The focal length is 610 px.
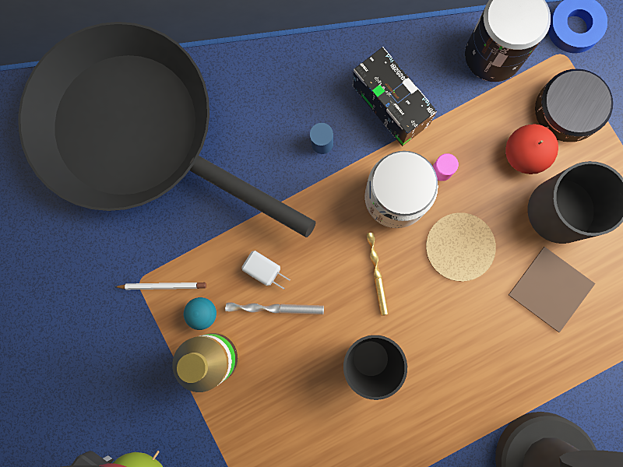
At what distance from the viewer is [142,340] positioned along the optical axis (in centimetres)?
76.8

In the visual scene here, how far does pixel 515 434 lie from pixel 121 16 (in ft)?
3.726

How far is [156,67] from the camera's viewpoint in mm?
802

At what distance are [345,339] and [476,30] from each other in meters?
0.402

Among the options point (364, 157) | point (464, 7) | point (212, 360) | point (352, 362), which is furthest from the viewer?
point (464, 7)

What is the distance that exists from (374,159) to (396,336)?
225 millimetres

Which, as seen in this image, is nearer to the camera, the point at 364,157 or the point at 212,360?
the point at 212,360

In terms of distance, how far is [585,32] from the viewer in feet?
2.578

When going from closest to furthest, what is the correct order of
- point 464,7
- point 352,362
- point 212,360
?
point 212,360 → point 352,362 → point 464,7

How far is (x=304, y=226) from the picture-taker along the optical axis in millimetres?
699

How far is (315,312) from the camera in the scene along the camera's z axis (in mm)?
751

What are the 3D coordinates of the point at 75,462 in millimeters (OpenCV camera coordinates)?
(-222, 216, 576)

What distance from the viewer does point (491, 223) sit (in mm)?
764

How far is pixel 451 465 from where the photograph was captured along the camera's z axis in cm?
73.5

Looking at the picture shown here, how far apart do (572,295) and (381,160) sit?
0.968ft

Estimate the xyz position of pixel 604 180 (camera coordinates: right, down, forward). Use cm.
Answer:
(33.6, -6.1, 70.2)

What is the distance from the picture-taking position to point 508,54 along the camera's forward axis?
0.693 meters

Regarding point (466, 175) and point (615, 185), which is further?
point (466, 175)

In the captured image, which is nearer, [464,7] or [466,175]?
[466,175]

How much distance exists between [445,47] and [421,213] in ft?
0.806

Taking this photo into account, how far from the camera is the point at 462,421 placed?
0.740 meters

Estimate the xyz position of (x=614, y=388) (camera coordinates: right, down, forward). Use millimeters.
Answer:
(365, 187, 736)

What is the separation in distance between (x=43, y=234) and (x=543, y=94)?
652 mm
